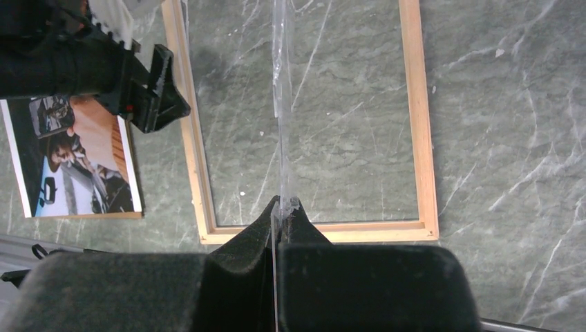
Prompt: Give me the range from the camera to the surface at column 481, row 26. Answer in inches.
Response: 13.0 in

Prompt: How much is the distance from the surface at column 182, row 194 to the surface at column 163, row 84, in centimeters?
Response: 21.0 cm

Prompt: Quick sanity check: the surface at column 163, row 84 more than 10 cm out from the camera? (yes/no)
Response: yes

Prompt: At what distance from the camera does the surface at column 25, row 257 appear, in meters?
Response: 0.616 m

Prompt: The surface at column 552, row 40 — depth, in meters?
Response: 0.312 m

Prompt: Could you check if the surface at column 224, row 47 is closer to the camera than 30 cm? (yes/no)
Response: no

